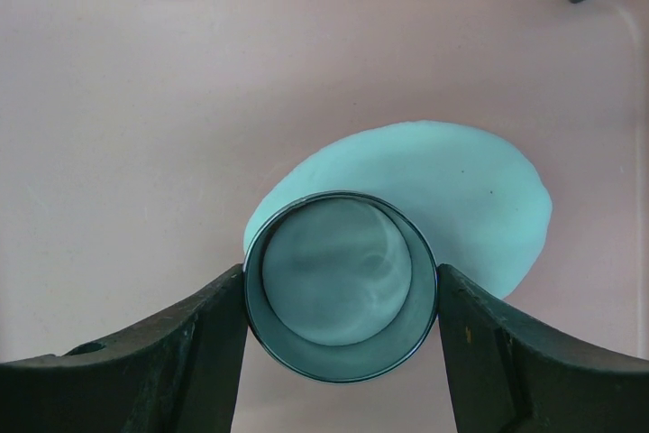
The round white dumpling wrapper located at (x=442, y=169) doesn't move. Which way, right or left, does the dough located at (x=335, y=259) need to travel in the image to reach it? right
With the dough as the fixed target, is the round white dumpling wrapper moved down or up in the image? down
